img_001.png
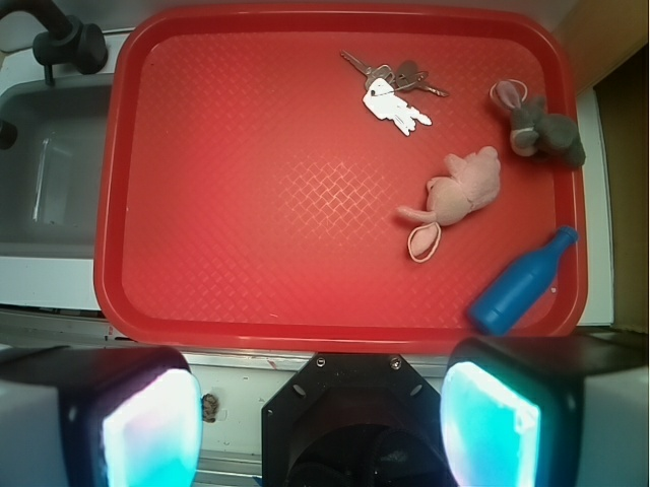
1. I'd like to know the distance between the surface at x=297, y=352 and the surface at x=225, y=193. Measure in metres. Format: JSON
{"estimate_m": 0.153}
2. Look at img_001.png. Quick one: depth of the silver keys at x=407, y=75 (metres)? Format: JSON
{"estimate_m": 0.298}
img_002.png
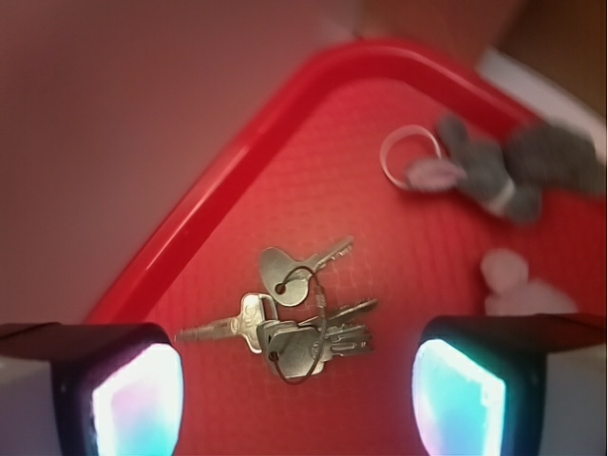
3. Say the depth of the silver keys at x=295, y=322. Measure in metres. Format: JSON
{"estimate_m": 0.162}
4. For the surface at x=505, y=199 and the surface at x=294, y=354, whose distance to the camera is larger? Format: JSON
{"estimate": "surface at x=294, y=354"}
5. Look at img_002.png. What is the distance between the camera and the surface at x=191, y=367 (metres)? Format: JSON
{"estimate_m": 0.167}
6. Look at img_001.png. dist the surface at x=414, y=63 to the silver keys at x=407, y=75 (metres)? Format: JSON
{"estimate_m": 0.014}
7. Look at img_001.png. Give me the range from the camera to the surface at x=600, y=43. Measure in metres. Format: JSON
{"estimate_m": 0.236}
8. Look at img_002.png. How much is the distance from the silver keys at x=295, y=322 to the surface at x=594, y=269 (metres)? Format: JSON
{"estimate_m": 0.159}
